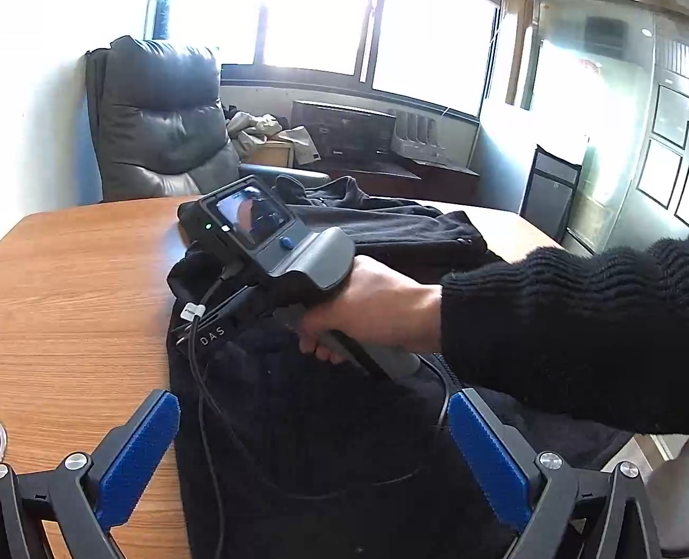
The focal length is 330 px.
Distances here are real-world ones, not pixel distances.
est. distance the spot at x=372, y=162 to the spot at x=413, y=187 - 10.8 inches
distance the spot at x=140, y=294 to the spot at x=291, y=539 - 13.1 inches
the spot at x=291, y=539 depth from viewpoint - 6.2 inches
